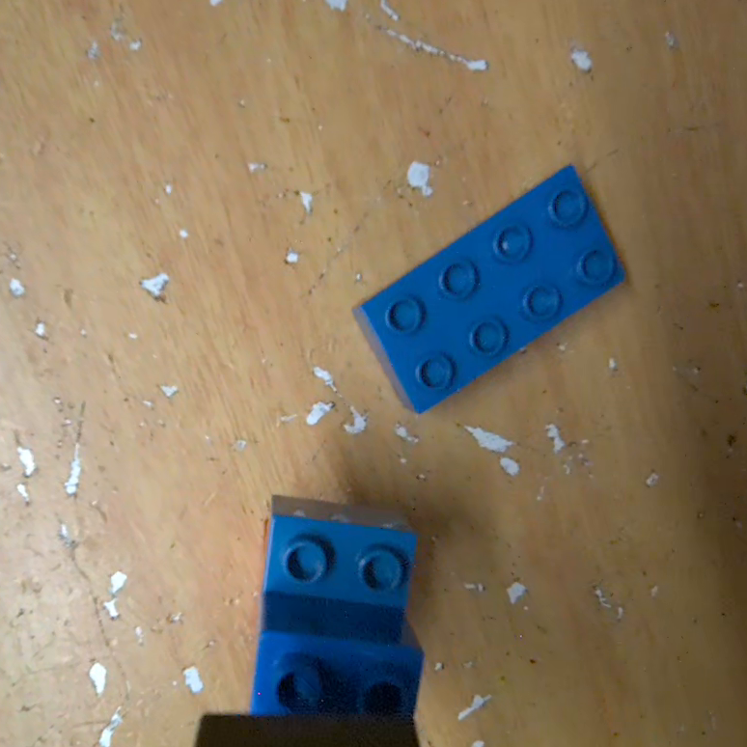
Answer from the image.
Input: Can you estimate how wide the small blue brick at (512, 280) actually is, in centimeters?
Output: ~3.1 cm
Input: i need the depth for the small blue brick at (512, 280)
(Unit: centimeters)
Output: ~16.6 cm
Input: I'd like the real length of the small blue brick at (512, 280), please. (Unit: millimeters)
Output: ~63 mm
